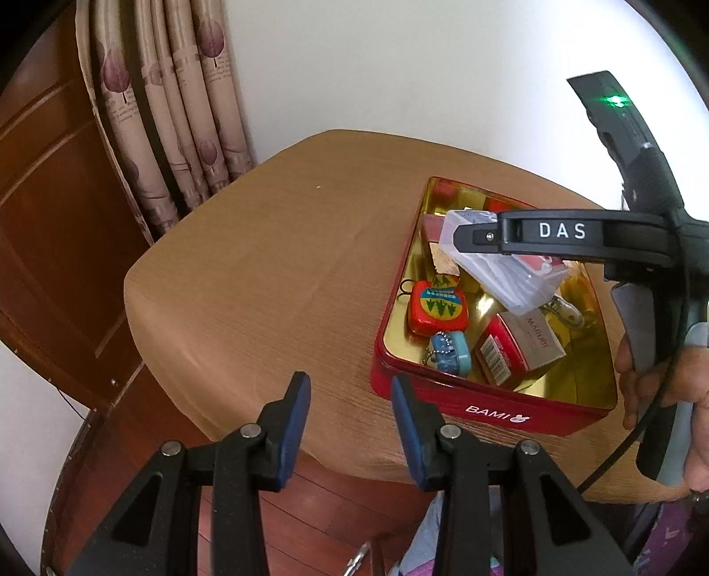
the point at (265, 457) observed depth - 6.8 centimeters.
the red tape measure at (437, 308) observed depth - 19.6 centimeters.
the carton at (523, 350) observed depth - 14.3 centimeters.
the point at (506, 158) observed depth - 43.3 centimeters.
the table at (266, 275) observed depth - 26.6 centimeters.
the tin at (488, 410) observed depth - 14.2 centimeters.
